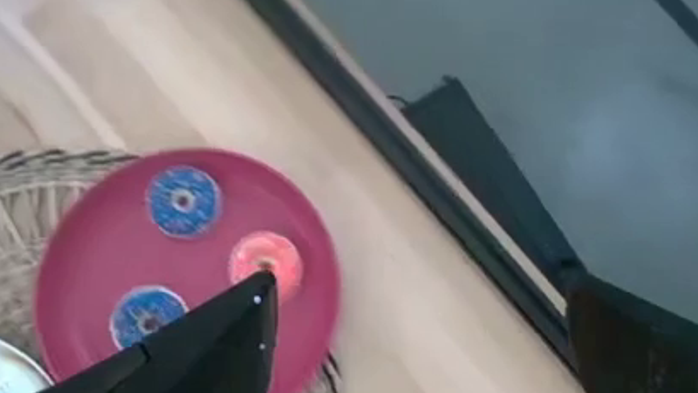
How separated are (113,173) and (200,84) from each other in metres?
0.102

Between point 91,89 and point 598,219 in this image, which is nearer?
point 91,89

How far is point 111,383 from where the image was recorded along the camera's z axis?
66 mm

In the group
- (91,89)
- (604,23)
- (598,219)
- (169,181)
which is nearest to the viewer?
(169,181)

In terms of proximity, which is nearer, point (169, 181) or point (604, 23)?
point (169, 181)

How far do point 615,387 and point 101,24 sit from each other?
18.25 inches

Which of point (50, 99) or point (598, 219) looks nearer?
point (50, 99)

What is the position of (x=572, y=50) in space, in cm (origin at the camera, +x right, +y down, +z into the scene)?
(62.5, -40.7, 153.3)

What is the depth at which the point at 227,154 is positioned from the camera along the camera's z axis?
40.5 cm

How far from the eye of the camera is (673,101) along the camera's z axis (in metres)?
1.544

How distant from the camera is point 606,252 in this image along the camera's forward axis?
1390 millimetres

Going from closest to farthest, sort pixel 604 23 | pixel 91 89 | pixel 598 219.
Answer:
pixel 91 89 → pixel 598 219 → pixel 604 23

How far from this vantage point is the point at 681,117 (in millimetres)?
1535

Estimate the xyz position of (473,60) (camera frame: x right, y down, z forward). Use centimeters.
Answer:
(33.2, -35.9, 147.6)

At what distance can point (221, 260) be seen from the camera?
40.4cm

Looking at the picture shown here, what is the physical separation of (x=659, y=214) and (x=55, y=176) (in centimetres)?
147.0

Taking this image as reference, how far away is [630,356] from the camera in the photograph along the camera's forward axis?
82 mm

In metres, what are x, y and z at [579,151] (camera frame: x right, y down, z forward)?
(0.614, -0.120, 1.455)

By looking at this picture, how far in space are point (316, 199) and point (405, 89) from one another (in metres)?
1.039

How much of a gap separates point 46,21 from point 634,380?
1.588 feet

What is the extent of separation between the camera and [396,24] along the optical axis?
1467 millimetres

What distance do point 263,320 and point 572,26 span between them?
1.670 metres

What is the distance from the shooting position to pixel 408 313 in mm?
423
